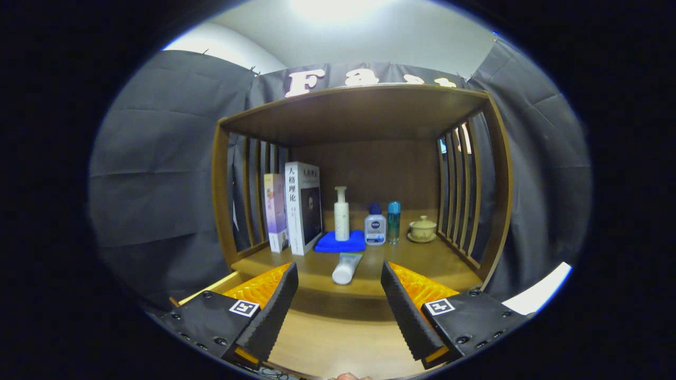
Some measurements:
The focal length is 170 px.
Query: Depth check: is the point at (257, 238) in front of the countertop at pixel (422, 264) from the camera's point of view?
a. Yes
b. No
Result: b
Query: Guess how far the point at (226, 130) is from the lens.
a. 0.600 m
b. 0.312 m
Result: b
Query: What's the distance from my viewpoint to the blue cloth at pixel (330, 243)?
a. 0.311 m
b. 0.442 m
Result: b
